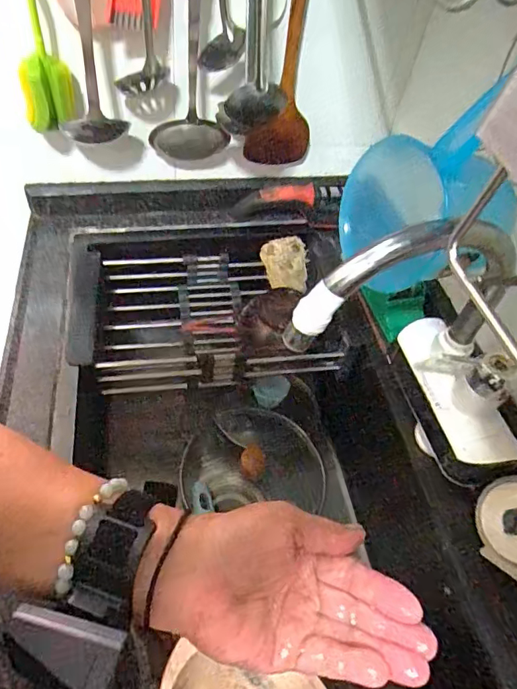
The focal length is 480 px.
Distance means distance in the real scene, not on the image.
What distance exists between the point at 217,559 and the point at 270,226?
1.887 feet

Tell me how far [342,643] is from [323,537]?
0.050 metres

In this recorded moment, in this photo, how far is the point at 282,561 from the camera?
10.87 inches

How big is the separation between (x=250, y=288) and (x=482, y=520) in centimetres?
44.9

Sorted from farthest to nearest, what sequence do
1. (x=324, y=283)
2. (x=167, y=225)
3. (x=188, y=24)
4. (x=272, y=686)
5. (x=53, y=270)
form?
(x=167, y=225)
(x=53, y=270)
(x=272, y=686)
(x=188, y=24)
(x=324, y=283)

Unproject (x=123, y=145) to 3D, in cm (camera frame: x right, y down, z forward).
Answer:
(-19.3, -28.5, 64.3)

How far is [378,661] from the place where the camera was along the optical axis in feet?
0.872

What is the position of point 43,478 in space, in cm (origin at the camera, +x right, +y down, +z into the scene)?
(-13.1, 8.0, 29.1)

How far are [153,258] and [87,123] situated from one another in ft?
0.726

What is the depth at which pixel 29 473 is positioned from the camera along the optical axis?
0.955 ft

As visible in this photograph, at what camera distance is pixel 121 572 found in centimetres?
26.7

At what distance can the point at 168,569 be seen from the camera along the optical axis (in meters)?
0.271

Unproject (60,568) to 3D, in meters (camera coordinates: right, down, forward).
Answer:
(-0.109, 0.121, 0.269)

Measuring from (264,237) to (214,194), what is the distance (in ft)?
0.341

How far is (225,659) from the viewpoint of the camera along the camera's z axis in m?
0.263

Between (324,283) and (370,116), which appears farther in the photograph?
(370,116)

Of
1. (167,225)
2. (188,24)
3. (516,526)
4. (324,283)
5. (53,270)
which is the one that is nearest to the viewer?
(324,283)

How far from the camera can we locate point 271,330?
2.256 ft

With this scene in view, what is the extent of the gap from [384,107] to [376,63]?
70 mm

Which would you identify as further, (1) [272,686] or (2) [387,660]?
(1) [272,686]

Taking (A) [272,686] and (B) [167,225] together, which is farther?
(B) [167,225]

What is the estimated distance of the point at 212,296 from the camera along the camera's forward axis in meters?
0.761

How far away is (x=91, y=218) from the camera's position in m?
0.719
